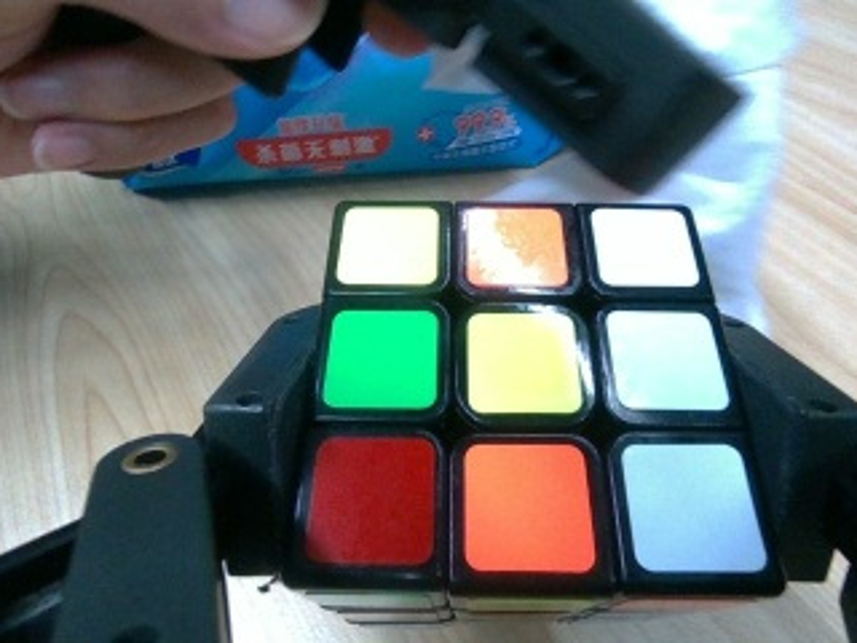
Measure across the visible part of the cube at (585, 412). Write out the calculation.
True size ≈ 5.8 cm
Edges: (312, 412), (743, 412)
Apparent size = 743 − 312 = 431 px
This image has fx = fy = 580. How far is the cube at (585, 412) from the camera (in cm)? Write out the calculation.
Distance = focal length × true size ÷ apparent size = 580 × 5.8 ÷ 431 = 7.8 cm
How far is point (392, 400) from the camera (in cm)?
7.9
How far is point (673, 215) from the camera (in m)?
0.094
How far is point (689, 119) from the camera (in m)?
0.089
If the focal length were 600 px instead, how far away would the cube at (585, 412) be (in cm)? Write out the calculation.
Distance = focal length × true size ÷ apparent size = 600 × 5.8 ÷ 431 = 8.1 cm
